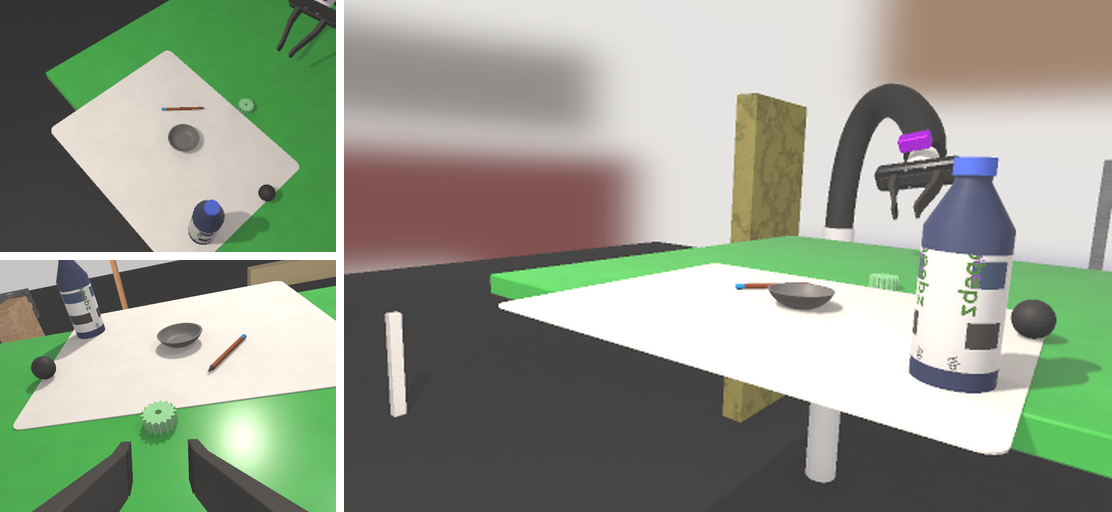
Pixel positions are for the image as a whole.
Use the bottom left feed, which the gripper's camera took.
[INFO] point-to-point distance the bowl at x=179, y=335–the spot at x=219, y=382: 16.5 centimeters.
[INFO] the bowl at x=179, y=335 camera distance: 49.6 centimeters.
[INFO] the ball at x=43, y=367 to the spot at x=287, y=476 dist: 38.1 centimeters.
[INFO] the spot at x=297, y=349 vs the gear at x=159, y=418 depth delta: 9.5 centimeters.
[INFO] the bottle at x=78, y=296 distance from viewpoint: 52.1 centimeters.
